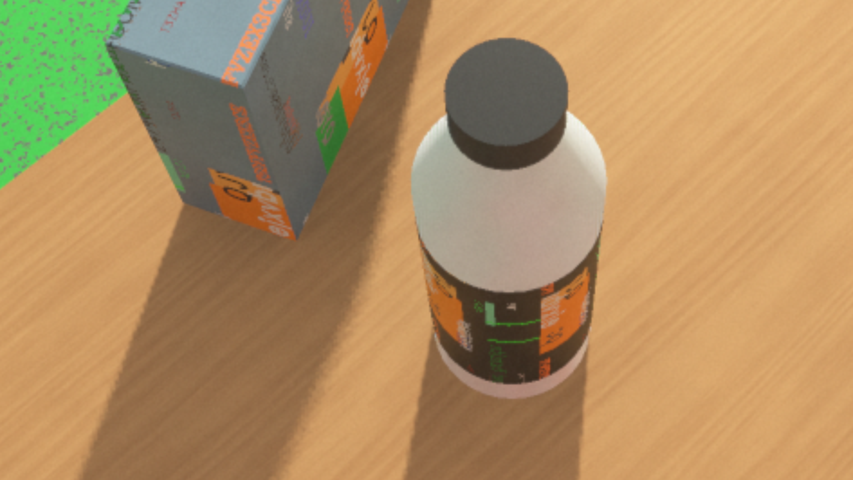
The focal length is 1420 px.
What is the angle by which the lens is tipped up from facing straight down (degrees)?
Around 24°
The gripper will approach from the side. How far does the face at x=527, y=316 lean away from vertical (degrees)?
Around 0°
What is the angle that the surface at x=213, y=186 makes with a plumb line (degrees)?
Around 0°
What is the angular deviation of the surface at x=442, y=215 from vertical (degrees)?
Around 23°
